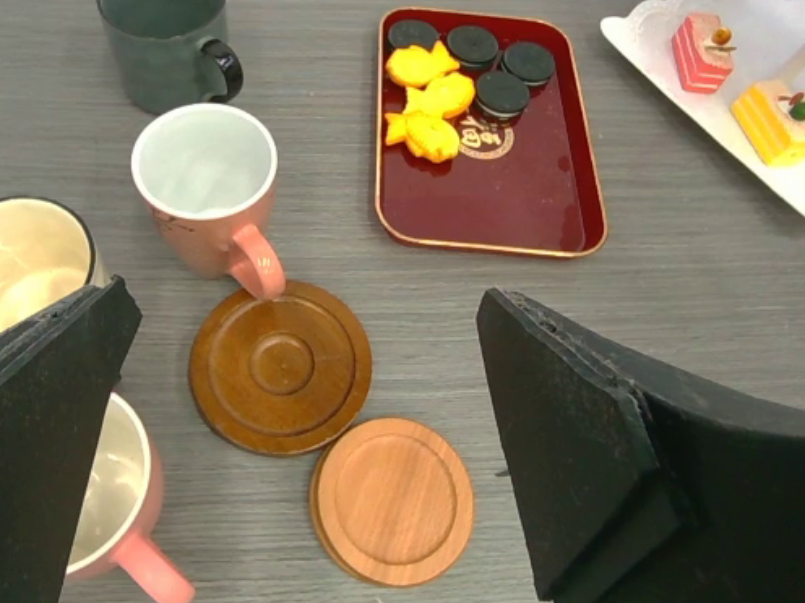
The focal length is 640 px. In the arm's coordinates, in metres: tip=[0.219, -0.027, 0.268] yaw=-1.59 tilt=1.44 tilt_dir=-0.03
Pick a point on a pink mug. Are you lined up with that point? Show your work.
Pink mug: at (206, 183)
Where the gripper would land if lowered vertically: (283, 495)
Error right in the image ≈ -0.056 m
Error up in the image ≈ 0.185 m
Image right, in the arm's axes = (cos(yaw), sin(yaw)) = (cos(-1.59), sin(-1.59)) = (-0.019, -1.000)
Image up, in the arm's axes = (-sin(yaw), cos(yaw)) = (1.000, -0.019)
Move = error right × image right + error up × image up = -0.056 × (-0.019, -1.000) + 0.185 × (1.000, -0.019) = (0.186, 0.052) m
New position = tip + move = (0.219, -0.027) + (0.186, 0.052) = (0.405, 0.025) m
Distance to move = √(0.186² + 0.052²) = 0.193 m
Lined up (within 0.02 m)? 0.193 ≥ 0.02, so no
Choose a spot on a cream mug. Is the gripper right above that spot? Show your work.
Cream mug: at (8, 266)
Where the gripper would land if lowered vertically: (283, 495)
Error right in the image ≈ -0.168 m
Error up in the image ≈ 0.120 m
Image right, in the arm's axes = (cos(yaw), sin(yaw)) = (cos(-1.59), sin(-1.59)) = (-0.019, -1.000)
Image up, in the arm's axes = (-sin(yaw), cos(yaw)) = (1.000, -0.019)
Move = error right × image right + error up × image up = -0.168 × (-0.019, -1.000) + 0.120 × (1.000, -0.019) = (0.123, 0.166) m
New position = tip + move = (0.219, -0.027) + (0.123, 0.166) = (0.342, 0.139) m
Distance to move = √(0.123² + 0.166²) = 0.207 m
Lined up (within 0.02 m)? 0.207 ≥ 0.02, so no
